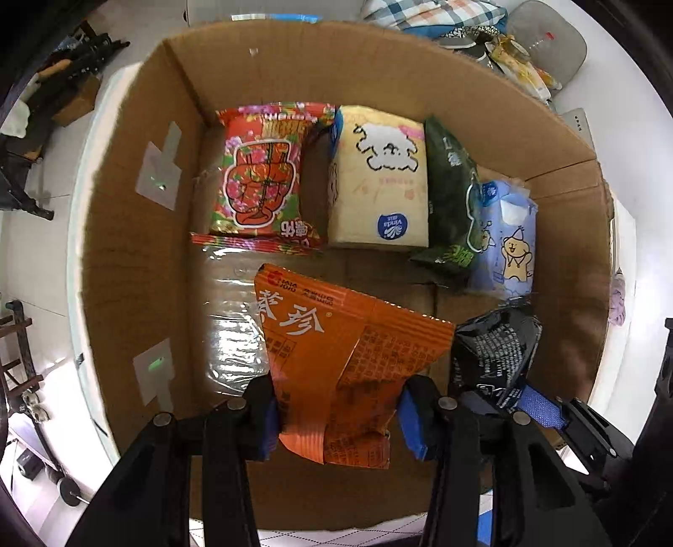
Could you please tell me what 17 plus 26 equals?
43
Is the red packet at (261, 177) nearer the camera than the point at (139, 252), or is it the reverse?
point at (139, 252)
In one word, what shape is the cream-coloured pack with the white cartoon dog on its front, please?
Rectangular
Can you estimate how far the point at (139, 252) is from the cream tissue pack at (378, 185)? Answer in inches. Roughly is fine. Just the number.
5
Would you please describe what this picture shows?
A black gripper is holding a packet over a cardboard box with several other colourful packages inside.
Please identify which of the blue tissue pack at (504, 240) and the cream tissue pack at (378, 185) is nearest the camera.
cream tissue pack
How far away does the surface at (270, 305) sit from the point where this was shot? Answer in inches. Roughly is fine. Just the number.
4
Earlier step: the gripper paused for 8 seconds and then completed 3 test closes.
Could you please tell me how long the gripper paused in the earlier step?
8 seconds
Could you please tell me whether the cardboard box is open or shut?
Open
